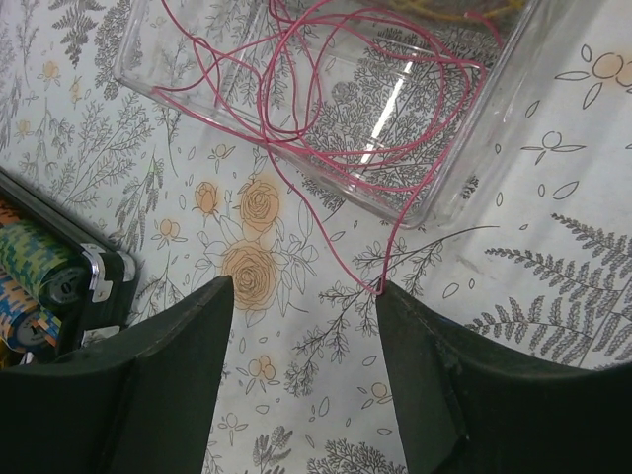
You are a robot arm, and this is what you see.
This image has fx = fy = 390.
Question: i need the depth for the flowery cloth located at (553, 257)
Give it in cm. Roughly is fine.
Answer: From where the picture was taken, the flowery cloth located at (553, 257) is about 15 centimetres away.

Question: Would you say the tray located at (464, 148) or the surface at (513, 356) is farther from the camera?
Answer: From the camera's viewpoint, the farther of the tray located at (464, 148) and the surface at (513, 356) is the tray located at (464, 148).

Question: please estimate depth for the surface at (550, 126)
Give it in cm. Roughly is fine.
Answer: From the viewpoint of this photo, the surface at (550, 126) is 15 centimetres away.

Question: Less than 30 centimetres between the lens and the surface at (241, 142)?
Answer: Yes

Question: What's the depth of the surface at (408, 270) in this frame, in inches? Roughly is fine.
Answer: From where the picture was taken, the surface at (408, 270) is about 7 inches away.

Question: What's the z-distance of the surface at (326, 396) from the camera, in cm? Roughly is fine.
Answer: From the lens, the surface at (326, 396) is about 20 centimetres away.

